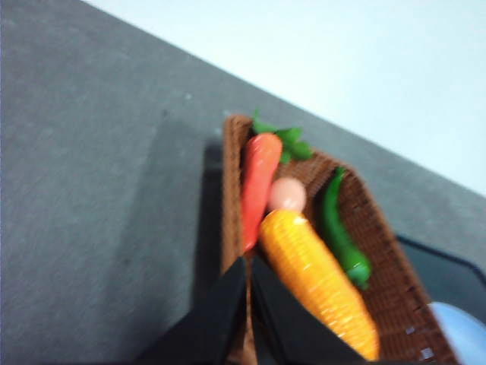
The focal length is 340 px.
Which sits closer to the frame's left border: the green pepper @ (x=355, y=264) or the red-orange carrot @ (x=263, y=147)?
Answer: the red-orange carrot
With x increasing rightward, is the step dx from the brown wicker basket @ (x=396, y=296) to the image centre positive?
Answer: no
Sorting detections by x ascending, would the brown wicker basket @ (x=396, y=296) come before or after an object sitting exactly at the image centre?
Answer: after
